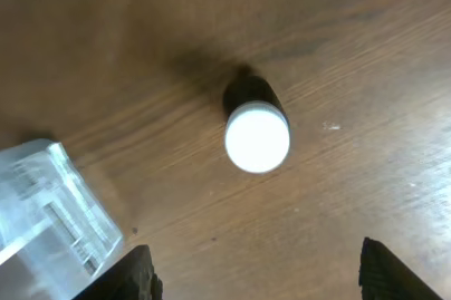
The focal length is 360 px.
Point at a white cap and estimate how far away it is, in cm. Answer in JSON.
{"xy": [257, 127], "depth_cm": 16.4}
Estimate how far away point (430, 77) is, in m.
0.263
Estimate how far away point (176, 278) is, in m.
0.312
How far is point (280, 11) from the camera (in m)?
0.258
